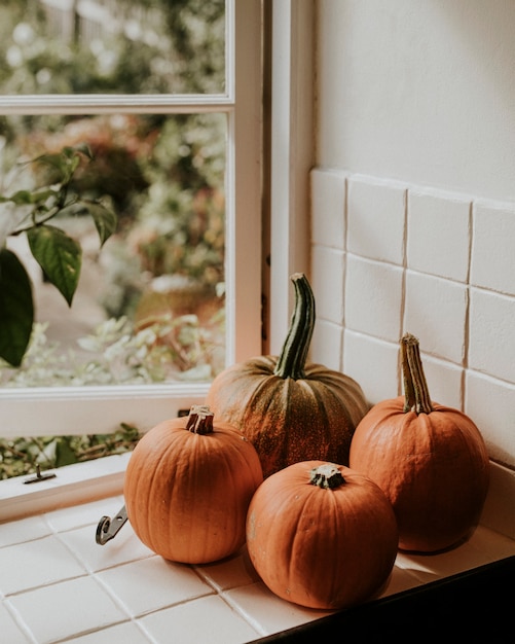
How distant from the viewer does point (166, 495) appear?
1.04 metres

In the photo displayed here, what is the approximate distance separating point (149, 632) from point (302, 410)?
0.35 meters

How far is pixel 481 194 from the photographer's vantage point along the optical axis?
3.58 feet

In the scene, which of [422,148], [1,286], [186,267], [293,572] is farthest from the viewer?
[186,267]

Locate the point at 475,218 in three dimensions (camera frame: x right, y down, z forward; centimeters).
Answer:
(28, -13, 109)

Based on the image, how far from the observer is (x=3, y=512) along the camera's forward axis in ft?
4.00

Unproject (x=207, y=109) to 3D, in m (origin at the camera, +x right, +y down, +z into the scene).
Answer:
(-0.08, -0.34, 1.38)

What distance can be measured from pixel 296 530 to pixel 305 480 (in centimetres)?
7

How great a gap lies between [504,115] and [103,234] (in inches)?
27.3

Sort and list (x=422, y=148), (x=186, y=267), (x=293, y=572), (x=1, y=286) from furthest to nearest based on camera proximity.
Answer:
1. (x=186, y=267)
2. (x=1, y=286)
3. (x=422, y=148)
4. (x=293, y=572)

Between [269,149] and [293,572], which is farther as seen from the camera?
[269,149]

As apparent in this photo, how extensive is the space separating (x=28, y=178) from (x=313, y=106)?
1.82ft

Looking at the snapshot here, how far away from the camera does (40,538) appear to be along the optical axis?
117 cm

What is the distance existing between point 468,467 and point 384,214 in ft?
1.27

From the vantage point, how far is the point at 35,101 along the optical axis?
1.34 meters

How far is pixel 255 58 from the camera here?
1379mm

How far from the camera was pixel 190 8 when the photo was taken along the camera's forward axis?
1395 millimetres

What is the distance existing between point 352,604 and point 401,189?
563 millimetres

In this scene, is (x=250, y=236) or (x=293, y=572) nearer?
(x=293, y=572)

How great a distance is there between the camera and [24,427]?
145 cm

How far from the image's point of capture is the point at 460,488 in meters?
1.06

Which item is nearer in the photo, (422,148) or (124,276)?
(422,148)

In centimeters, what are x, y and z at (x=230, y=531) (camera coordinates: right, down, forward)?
(-3, 26, 106)
